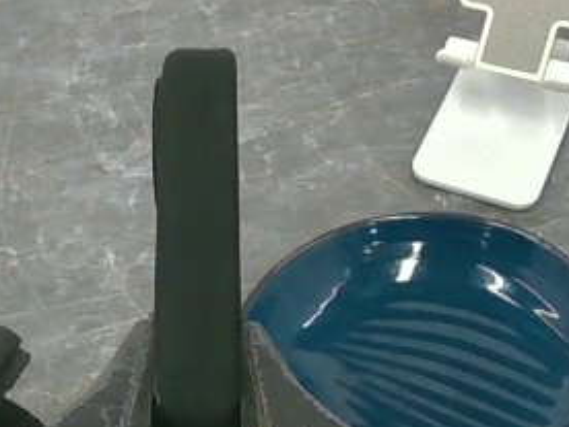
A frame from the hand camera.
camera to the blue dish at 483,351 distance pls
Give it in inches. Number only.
14.2
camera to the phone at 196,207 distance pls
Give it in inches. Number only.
4.5
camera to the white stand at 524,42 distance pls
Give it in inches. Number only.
15.9
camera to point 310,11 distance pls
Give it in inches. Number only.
20.8
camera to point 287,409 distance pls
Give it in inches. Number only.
3.9
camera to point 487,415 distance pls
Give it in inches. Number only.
13.6
